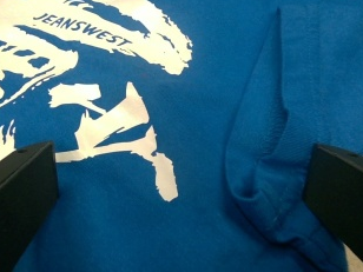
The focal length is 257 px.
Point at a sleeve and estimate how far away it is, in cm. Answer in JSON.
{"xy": [282, 153], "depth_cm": 8.7}
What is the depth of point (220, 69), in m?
0.107
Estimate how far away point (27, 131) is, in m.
0.091
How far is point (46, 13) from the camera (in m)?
0.132
